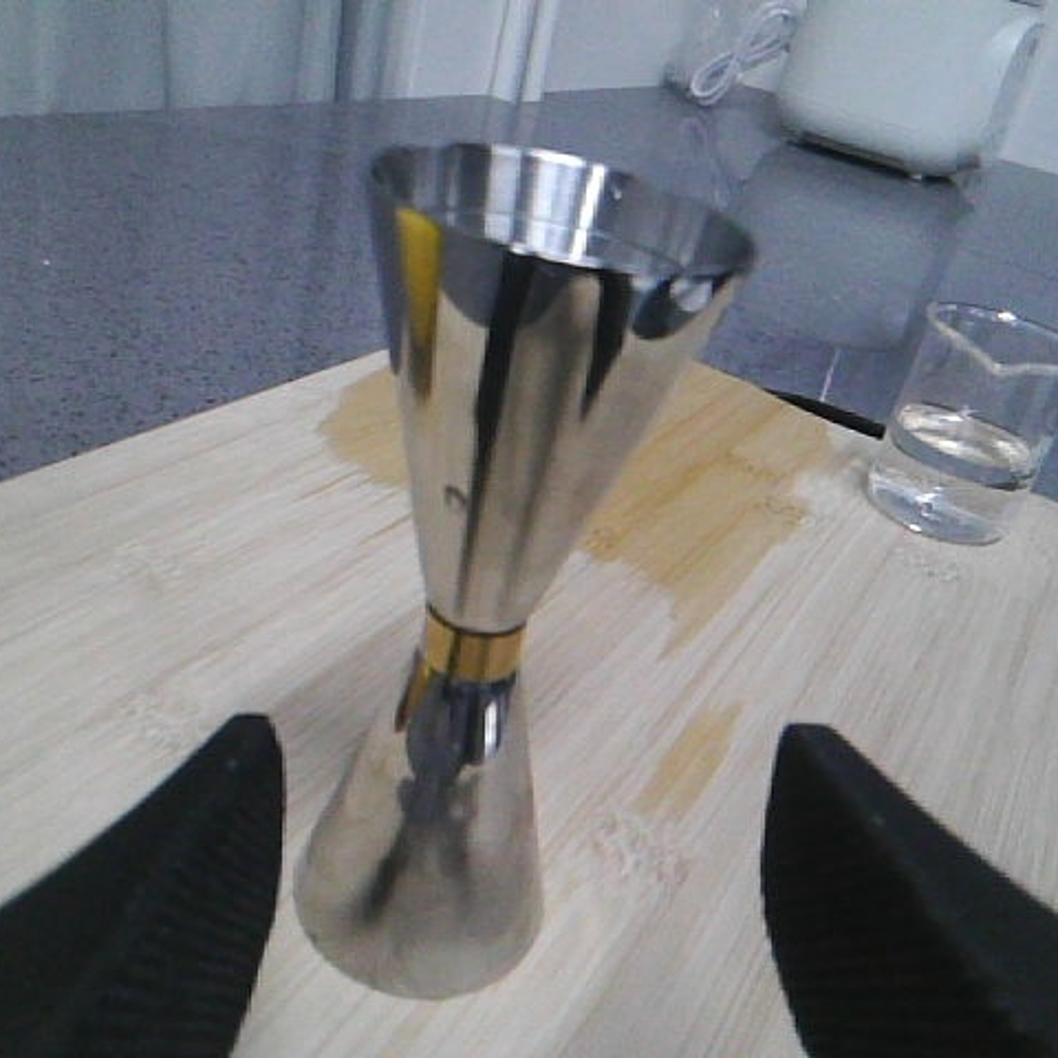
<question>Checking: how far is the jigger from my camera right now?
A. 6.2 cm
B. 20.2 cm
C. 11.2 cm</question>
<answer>C.</answer>
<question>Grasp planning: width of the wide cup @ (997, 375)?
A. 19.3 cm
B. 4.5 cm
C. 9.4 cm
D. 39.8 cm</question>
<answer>B.</answer>
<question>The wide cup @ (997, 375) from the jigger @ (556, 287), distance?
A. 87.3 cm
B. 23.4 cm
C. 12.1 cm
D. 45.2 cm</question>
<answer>B.</answer>
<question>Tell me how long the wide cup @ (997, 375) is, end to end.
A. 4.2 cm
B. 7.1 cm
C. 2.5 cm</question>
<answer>B.</answer>
